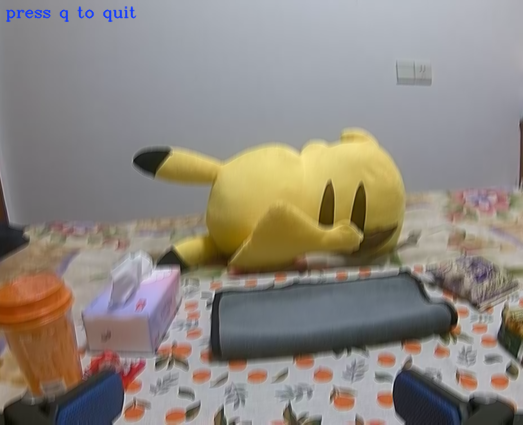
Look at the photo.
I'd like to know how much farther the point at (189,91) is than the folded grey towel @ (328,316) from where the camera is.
roughly 123.9cm
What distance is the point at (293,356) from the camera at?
roughly 45.2cm
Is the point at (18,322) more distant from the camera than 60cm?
nope
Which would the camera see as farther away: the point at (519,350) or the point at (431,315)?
the point at (431,315)
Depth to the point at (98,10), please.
roughly 163.3cm
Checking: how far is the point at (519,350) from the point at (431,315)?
roughly 11.8cm
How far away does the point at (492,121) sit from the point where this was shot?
roughly 178.6cm
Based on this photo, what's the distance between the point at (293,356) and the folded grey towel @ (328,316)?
roughly 7.8cm
